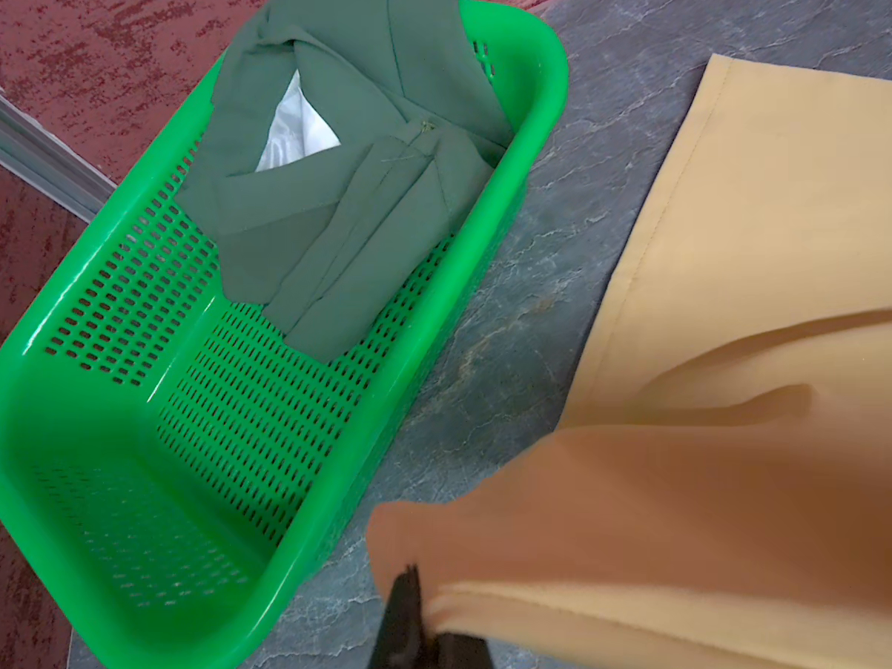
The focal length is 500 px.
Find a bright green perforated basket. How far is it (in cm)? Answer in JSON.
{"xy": [178, 455], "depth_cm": 36.3}
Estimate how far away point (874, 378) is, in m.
0.243
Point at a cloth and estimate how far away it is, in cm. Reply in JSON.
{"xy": [326, 226], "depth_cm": 31.6}
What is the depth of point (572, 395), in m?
0.293
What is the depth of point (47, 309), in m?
0.329
